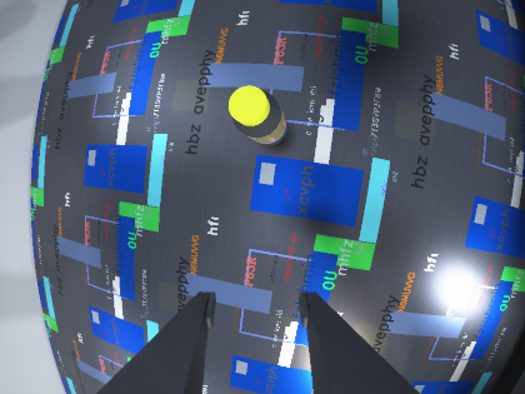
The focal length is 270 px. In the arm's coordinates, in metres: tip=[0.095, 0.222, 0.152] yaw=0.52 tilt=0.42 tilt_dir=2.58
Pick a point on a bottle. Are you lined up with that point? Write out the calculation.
Bottle: pixel (258, 115)
Spot straight below the gripper: (294, 223)
Gap right in the image ≈ -0.021 m
Gap up in the image ≈ 0.096 m
Image right, in the arm's axes = (cos(yaw), sin(yaw)) = (cos(0.52), sin(0.52)) = (0.868, 0.497)
Image up, in the arm's axes = (-sin(yaw), cos(yaw)) = (-0.497, 0.868)
Move = gap right × image right + gap up × image up = -0.021 × (0.868, 0.497) + 0.096 × (-0.497, 0.868) = (-0.066, 0.073) m
Goal = tip + move = (0.095, 0.222) + (-0.066, 0.073) = (0.029, 0.295) m
Distance to move = √((-0.066)² + 0.073²) = 0.098 m
Lined up (within 0.02 m)? 0.098 ≥ 0.02, so no
